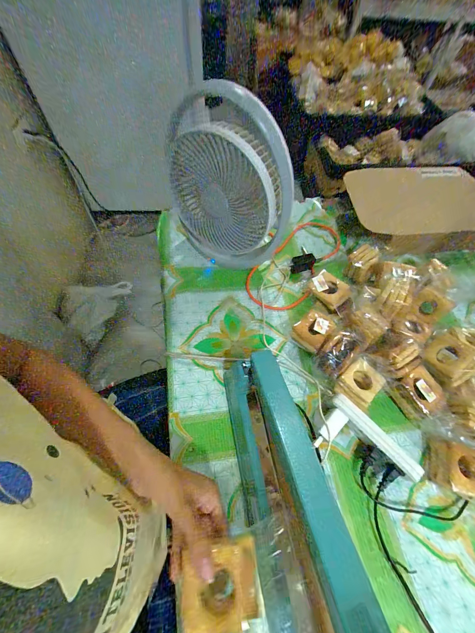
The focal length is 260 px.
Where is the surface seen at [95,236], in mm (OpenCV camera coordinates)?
(-236, -133, 435)

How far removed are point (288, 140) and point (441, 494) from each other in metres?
0.736

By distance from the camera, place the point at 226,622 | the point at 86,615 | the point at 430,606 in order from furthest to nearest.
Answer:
the point at 430,606 → the point at 226,622 → the point at 86,615

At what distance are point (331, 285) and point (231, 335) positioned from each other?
0.220 metres

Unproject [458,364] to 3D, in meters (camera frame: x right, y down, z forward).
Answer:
(0.360, 0.079, 0.427)

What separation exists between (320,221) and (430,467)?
541mm

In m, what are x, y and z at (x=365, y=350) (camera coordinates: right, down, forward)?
(0.214, 0.056, 0.437)

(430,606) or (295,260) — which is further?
(295,260)

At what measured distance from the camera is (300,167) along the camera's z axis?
0.805 meters

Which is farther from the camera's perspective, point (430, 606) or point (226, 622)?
point (430, 606)

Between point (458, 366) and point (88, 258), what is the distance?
644 mm

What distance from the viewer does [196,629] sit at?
0.220 meters

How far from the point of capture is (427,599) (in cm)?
32.8

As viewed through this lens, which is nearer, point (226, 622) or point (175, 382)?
point (226, 622)

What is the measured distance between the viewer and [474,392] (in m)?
0.417

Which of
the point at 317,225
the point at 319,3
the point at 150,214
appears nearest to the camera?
the point at 319,3

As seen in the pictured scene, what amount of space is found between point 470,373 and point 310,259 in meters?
0.340

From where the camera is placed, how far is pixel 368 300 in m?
0.479

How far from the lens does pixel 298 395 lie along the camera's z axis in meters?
0.441

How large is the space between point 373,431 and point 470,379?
0.624ft

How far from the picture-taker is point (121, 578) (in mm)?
231

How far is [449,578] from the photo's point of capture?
34.0cm

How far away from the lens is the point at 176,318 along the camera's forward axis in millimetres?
486
